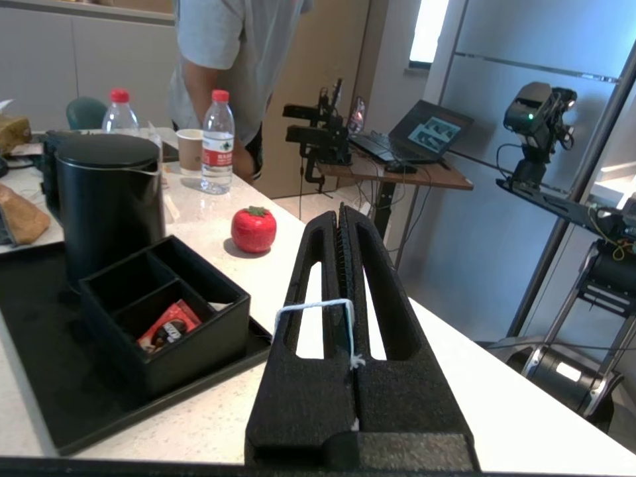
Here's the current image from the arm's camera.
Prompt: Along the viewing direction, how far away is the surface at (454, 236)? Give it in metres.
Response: about 1.770 m

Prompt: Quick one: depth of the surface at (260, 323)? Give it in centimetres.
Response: about 54.3 cm

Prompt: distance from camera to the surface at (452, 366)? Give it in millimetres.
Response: about 522 mm

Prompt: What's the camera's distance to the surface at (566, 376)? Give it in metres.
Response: about 1.065 m

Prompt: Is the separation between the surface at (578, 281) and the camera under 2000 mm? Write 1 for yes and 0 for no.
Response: 1

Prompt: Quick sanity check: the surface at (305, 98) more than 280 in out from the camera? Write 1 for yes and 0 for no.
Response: 0

